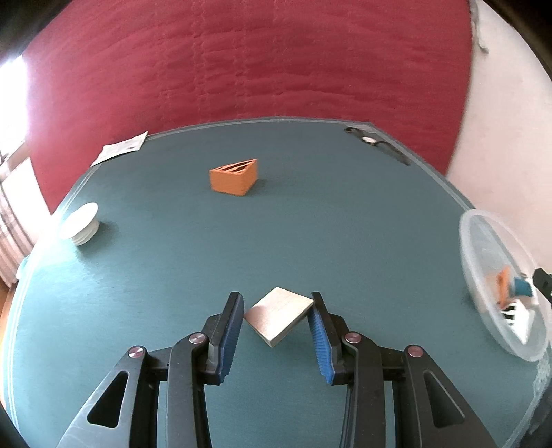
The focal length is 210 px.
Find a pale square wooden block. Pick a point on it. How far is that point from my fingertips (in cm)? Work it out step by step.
Where the fingertips would meet: at (277, 298), depth ≈ 13.1 cm
Pale square wooden block: at (275, 315), depth ≈ 10.6 cm
Forward = object depth − fingertip depth = 10.6 − 13.1 = -2.5 cm
Right of the fingertips ≈ -0.1 cm
Down from the fingertips ≈ 0.3 cm
Straight-line distance = √(forward² + right² + down²) = √((-2.5)² + (-0.1)² + 0.3²) = 2.5 cm
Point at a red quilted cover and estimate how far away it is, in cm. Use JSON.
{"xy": [181, 73], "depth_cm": 36.1}
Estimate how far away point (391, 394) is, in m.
0.098
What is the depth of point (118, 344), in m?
0.117
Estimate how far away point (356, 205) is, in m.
0.237
